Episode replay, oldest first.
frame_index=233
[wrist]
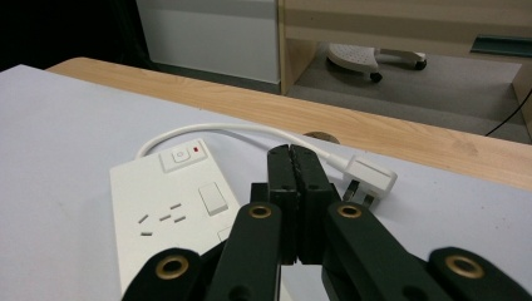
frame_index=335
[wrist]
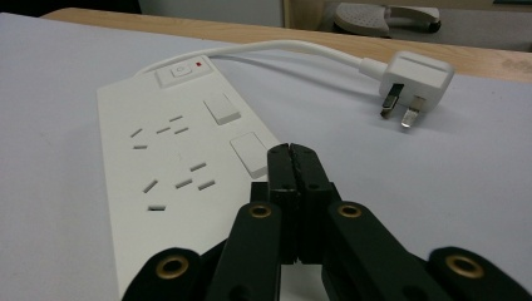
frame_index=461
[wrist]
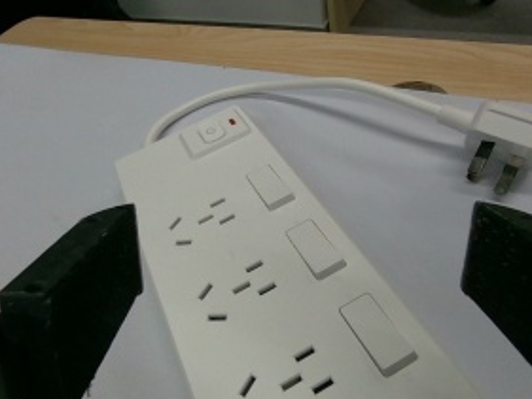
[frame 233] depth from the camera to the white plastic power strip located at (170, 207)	19.8 centimetres.
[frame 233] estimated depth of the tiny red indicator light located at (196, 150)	24.2 centimetres.
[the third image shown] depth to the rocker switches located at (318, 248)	17.6 centimetres.
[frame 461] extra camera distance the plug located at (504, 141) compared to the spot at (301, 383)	4.8 centimetres.
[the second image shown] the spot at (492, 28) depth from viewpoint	159.4 centimetres.
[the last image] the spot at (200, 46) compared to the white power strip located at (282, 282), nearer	The white power strip located at (282, 282).
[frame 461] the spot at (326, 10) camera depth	140.1 centimetres.
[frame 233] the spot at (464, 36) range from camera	106.3 centimetres.
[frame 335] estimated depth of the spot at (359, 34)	156.8 centimetres.
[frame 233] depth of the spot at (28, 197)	24.7 centimetres.
